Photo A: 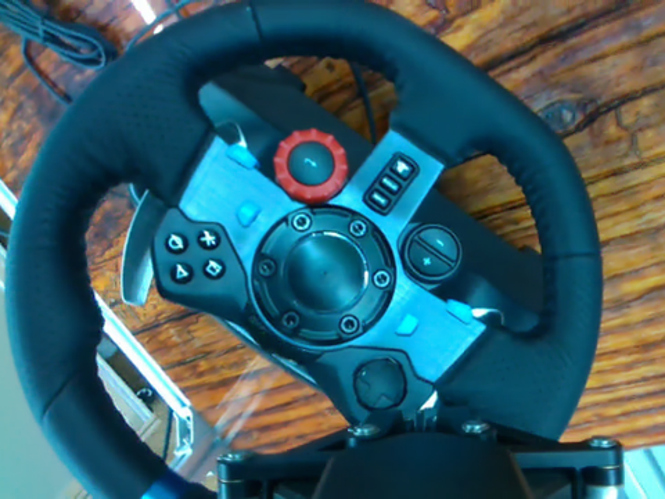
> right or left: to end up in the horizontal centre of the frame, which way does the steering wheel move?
Right
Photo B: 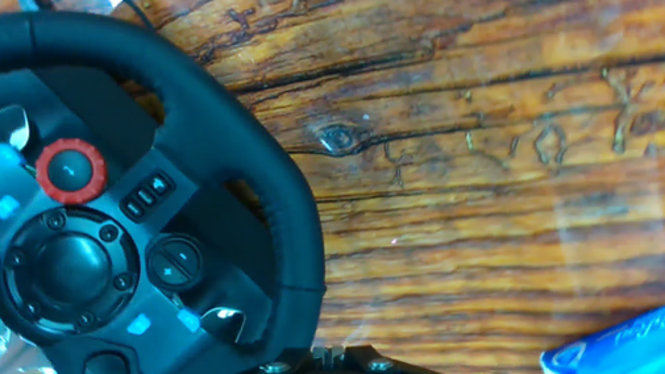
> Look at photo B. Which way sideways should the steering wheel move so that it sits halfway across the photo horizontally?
Right
